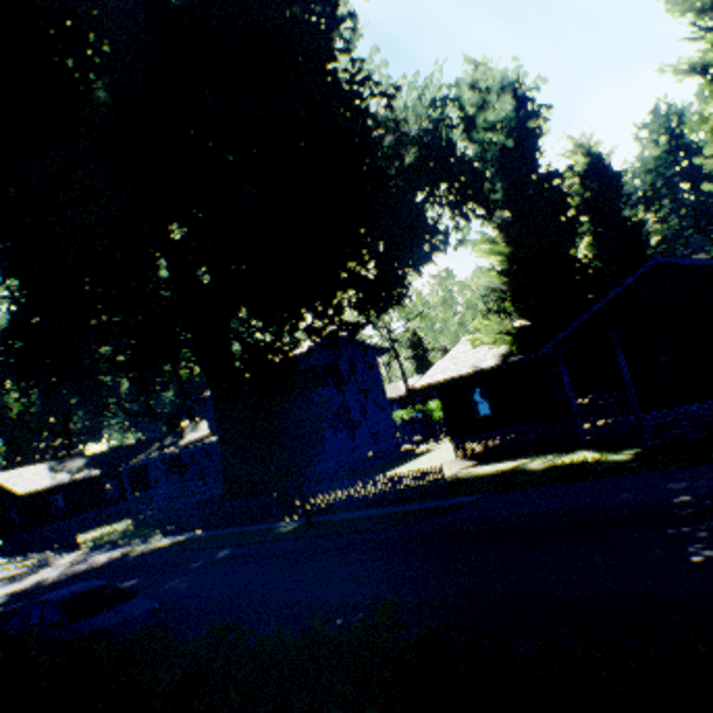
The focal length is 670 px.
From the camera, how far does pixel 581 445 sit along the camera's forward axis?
95.1 feet

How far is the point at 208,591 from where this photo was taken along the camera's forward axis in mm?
20390

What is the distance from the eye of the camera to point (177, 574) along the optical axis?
24.7m

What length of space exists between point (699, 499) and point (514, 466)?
43.8 ft

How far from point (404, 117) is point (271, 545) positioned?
22.1m

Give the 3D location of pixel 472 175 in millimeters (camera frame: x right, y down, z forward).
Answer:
(5880, -9071, 32698)

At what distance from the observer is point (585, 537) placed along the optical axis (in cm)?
1479

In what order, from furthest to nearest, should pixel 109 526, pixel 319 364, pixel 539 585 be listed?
pixel 109 526 → pixel 319 364 → pixel 539 585

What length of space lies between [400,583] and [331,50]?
731 inches

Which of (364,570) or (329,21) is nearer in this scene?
(364,570)

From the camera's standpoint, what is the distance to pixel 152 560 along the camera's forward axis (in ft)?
99.3

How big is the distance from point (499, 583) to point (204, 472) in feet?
146

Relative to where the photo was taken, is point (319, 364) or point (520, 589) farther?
point (319, 364)

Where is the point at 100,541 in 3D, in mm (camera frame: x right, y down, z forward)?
(-16687, 12125, 45509)

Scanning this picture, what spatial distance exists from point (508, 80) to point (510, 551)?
23331 mm

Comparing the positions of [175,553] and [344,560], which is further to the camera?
[175,553]

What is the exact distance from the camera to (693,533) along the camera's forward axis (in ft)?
42.5

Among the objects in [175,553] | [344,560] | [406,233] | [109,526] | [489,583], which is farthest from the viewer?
[109,526]

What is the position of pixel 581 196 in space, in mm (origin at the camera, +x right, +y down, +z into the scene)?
(14912, -10606, 42770)

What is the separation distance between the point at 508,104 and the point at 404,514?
63.8ft

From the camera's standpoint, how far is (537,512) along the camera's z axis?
1847 centimetres

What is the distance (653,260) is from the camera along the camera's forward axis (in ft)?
77.8

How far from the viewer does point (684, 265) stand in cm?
2348
